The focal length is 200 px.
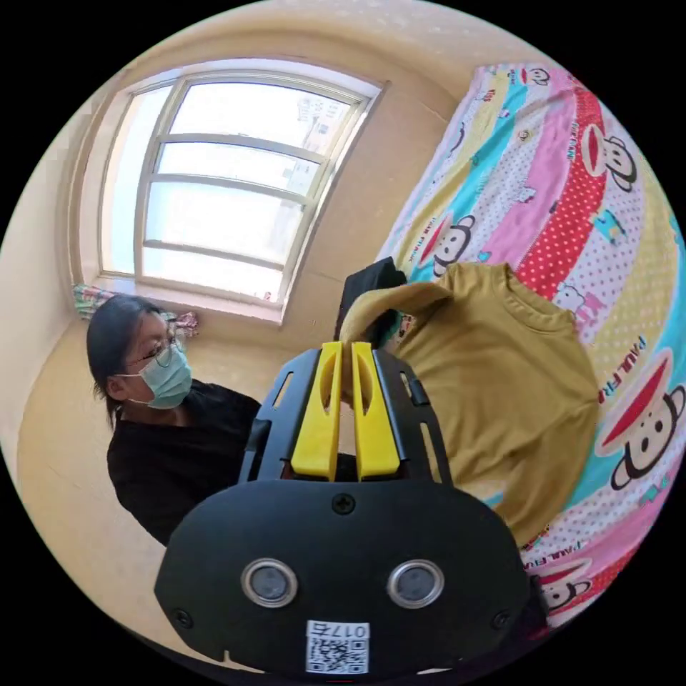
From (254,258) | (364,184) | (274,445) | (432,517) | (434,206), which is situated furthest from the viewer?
(254,258)

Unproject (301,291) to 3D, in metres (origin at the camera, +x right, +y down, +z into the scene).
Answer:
(-0.260, -0.367, 1.188)

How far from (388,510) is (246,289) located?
1.505 m

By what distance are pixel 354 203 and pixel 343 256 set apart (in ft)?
1.001

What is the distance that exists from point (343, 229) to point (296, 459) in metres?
1.121

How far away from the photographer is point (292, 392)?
0.085 m

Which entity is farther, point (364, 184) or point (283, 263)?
point (283, 263)

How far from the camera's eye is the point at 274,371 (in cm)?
140.5

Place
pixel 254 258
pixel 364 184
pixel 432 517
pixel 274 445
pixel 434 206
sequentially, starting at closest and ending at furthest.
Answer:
pixel 432 517 → pixel 274 445 → pixel 434 206 → pixel 364 184 → pixel 254 258

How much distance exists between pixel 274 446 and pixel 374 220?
1.146 m

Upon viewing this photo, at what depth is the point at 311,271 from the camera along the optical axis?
43.40 inches

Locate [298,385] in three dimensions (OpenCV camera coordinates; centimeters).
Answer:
(-2.0, 1.6, 8.8)

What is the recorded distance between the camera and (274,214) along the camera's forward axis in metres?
0.984

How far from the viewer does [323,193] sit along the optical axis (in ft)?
2.972

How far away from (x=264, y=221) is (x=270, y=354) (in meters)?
0.943

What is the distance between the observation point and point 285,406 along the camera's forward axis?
0.078 metres

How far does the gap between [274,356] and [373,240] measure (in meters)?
1.073

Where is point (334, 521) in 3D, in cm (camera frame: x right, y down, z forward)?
(-0.2, 4.4, 4.0)

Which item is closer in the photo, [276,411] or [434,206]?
[276,411]

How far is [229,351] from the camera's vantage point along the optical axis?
52.61 inches

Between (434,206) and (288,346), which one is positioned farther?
(288,346)

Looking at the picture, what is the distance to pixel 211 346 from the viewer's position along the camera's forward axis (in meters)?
1.284

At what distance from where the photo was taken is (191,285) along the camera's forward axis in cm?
115.2
